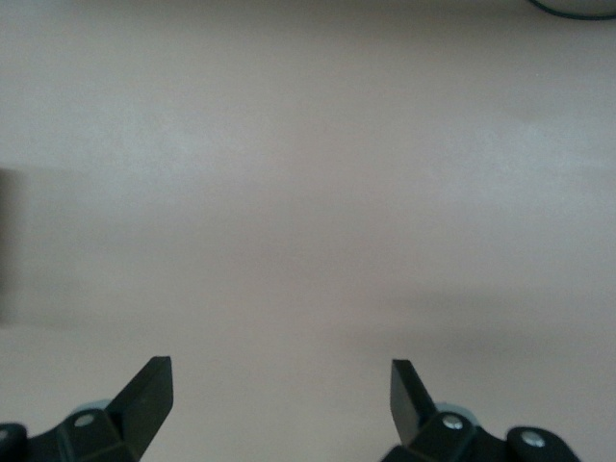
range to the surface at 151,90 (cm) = 55.8
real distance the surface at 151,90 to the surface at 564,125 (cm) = 63.0
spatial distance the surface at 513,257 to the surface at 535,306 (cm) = 8.7
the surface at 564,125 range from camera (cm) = 56.4
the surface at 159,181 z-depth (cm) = 56.7
